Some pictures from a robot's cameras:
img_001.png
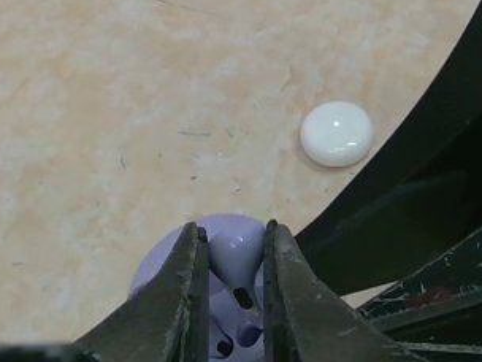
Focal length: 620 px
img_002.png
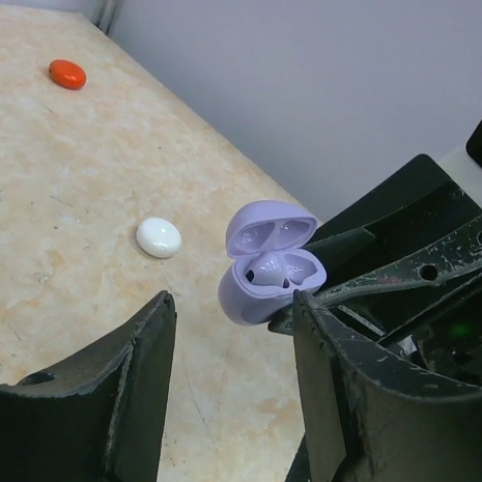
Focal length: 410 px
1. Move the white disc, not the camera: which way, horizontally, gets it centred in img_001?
left
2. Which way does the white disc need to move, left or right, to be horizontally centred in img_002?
right
